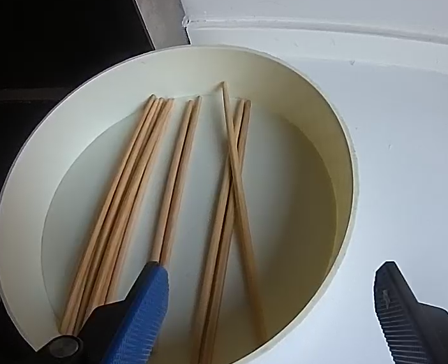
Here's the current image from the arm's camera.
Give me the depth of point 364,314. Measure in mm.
265

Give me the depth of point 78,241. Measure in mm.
321

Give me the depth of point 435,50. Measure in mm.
349

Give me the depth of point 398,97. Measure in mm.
361

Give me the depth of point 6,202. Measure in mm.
298

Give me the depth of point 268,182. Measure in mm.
313

